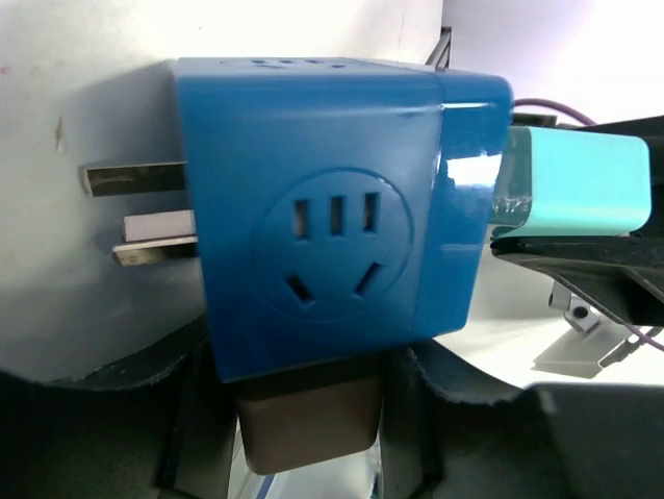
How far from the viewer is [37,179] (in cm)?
7.6

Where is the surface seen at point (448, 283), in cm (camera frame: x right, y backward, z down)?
(2.5, -8.8, 0.7)

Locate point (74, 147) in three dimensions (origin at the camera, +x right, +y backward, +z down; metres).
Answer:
(-0.052, -0.082, -0.021)

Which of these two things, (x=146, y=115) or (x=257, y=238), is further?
(x=146, y=115)

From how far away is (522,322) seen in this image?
94.5 cm

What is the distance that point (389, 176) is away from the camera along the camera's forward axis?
72mm

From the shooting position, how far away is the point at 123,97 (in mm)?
91

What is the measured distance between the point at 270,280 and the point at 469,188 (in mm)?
42

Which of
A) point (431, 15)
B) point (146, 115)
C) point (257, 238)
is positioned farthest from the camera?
point (431, 15)

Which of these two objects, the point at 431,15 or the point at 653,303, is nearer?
the point at 653,303

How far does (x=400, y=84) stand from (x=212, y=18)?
75mm

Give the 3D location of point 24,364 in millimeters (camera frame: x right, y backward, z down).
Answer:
(-61, -80, 23)

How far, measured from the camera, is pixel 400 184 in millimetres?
74

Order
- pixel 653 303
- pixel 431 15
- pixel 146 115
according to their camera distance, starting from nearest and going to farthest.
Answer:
pixel 146 115, pixel 653 303, pixel 431 15

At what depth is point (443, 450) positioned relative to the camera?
0.197 feet

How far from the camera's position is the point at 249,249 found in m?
0.070

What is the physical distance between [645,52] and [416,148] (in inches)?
25.97

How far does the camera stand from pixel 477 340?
0.994 metres

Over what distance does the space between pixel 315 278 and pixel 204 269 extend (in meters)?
0.020

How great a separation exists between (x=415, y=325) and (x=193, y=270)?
0.238ft

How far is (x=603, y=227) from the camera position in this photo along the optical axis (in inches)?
4.16

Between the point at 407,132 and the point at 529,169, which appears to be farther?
the point at 529,169
